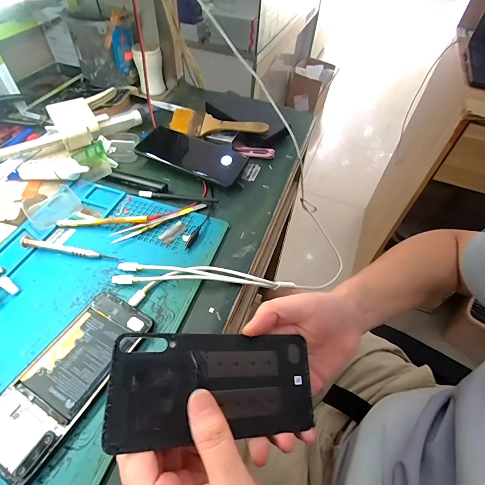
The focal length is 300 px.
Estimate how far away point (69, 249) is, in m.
0.364
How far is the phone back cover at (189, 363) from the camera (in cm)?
22.5
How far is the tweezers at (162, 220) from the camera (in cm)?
41.2
